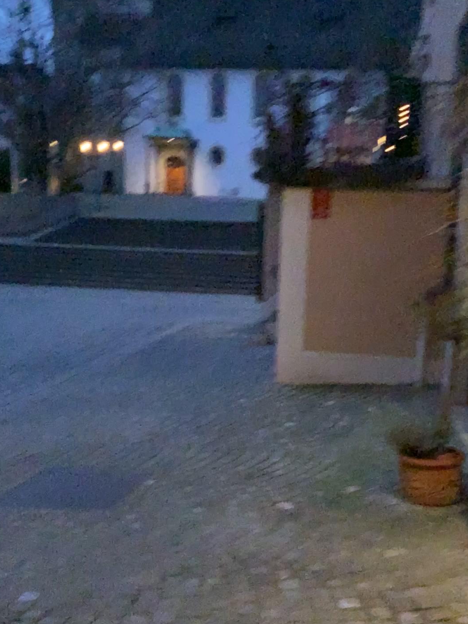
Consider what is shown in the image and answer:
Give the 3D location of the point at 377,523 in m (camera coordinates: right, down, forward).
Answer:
(0.78, 1.15, 3.77)

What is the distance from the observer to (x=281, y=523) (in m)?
3.79

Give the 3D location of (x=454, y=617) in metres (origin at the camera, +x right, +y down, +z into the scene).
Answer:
(0.86, 1.19, 2.69)

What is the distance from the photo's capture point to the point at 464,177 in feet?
10.9

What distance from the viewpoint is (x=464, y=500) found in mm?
4070

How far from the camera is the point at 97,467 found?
4865 mm

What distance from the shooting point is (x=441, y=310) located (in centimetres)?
402

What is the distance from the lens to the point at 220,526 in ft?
12.4

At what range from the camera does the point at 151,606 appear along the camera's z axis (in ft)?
9.45

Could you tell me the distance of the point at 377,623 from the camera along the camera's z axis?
2.66 metres

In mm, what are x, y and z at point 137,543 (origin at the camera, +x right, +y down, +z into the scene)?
(-496, 1195, 3591)

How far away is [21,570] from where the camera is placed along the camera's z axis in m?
3.31
